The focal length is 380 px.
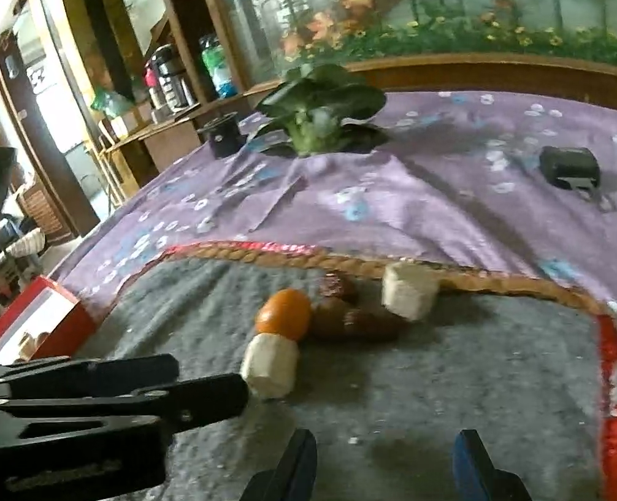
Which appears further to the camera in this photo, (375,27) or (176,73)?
(176,73)

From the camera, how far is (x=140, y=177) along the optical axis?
2.22m

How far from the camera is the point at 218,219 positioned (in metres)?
0.41

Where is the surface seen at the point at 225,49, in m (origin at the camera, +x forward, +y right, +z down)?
(1.444, -0.385, -0.880)

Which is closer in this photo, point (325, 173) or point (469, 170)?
point (469, 170)

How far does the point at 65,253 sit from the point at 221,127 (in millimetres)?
3572

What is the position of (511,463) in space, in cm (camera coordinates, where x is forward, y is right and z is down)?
(11.7, 8.0, 8.3)

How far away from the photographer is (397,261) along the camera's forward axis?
238 mm

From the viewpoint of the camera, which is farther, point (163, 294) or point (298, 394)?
point (163, 294)

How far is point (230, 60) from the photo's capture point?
1.48 meters

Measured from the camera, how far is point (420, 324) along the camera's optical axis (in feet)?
0.64

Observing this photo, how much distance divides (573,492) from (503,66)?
49.08 inches

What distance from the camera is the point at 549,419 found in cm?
12.4

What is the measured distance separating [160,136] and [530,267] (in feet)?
6.04

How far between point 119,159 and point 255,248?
2218 millimetres

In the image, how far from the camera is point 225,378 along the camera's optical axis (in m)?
0.15

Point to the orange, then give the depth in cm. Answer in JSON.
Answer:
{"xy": [284, 311], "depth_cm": 19.9}

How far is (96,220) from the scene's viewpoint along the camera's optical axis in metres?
3.63
